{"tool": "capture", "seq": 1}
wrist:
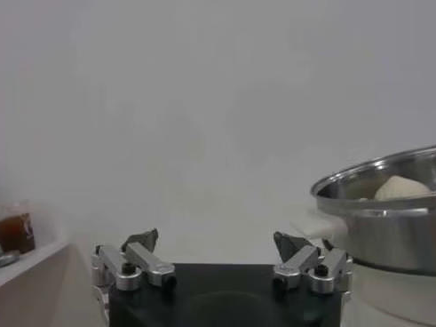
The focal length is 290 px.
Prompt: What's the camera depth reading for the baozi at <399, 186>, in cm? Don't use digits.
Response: Forty-three centimetres.

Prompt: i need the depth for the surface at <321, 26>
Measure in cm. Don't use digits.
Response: Sixty-eight centimetres.

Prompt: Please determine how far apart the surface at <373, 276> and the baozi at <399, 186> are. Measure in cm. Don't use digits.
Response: Seventeen centimetres.

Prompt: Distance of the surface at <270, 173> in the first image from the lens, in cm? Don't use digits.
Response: Seventy-one centimetres.

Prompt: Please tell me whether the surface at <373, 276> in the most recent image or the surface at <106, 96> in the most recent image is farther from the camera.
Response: The surface at <106, 96> in the most recent image.

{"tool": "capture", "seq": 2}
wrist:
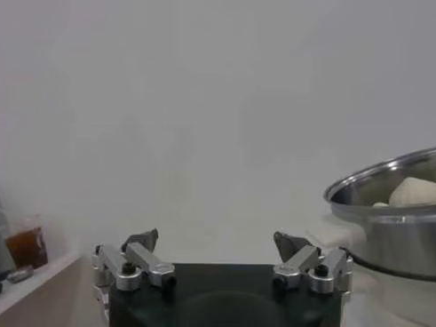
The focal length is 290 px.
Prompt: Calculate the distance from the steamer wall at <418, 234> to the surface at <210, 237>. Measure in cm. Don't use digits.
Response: Fifty-one centimetres.

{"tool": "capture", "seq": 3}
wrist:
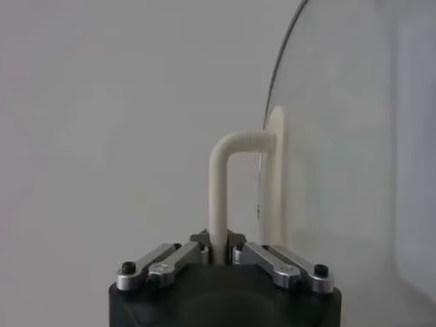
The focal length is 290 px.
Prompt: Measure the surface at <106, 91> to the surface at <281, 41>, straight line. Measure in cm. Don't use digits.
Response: Thirty-five centimetres.

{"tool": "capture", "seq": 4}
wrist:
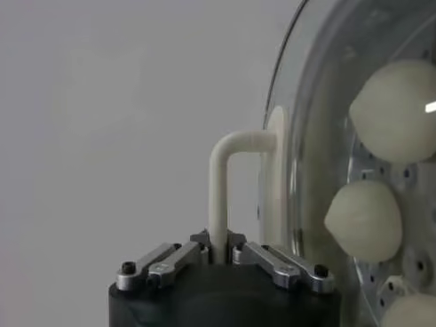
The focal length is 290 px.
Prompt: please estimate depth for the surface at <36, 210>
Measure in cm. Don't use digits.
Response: Fifty centimetres.

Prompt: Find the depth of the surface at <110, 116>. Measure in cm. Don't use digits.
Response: Fifty-three centimetres.

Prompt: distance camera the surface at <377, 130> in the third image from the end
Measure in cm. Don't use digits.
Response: Sixty-eight centimetres.

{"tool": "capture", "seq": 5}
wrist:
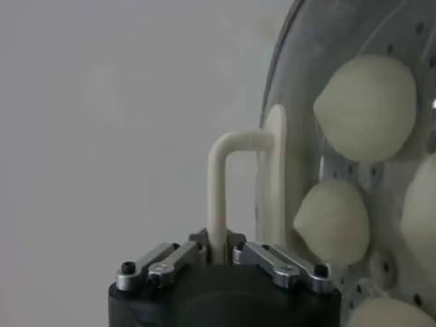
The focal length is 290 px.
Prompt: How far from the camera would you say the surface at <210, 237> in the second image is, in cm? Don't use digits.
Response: Seventy-three centimetres.

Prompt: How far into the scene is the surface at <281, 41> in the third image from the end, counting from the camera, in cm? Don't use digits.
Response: Fifty-six centimetres.

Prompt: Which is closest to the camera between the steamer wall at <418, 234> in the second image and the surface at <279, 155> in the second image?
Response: The steamer wall at <418, 234> in the second image.

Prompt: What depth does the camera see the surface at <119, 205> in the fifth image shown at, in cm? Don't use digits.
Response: Fifty centimetres.

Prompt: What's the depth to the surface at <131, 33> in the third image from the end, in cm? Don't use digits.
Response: Fifty-five centimetres.

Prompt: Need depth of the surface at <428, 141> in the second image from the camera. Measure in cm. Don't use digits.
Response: Sixty-seven centimetres.

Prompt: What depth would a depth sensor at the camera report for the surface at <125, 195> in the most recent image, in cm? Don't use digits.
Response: Fifty centimetres.

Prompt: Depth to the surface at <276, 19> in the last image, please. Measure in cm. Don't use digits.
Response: Fifty-seven centimetres.

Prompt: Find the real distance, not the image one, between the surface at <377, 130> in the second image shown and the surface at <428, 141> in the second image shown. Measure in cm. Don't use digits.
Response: Eleven centimetres.

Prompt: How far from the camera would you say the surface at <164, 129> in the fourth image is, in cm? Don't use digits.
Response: Fifty-three centimetres.

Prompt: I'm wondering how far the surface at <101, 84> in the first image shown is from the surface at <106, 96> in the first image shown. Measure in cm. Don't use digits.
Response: Three centimetres.

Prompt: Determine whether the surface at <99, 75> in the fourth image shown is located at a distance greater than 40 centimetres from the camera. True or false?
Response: True.

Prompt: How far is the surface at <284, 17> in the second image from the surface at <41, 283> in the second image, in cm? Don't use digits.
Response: Seventy-eight centimetres.

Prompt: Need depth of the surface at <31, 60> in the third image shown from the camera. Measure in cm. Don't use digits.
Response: Fifty-six centimetres.

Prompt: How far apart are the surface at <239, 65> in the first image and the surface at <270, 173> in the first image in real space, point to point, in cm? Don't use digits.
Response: Twenty-seven centimetres.

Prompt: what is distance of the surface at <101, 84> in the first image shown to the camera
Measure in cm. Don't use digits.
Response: Seventy centimetres.

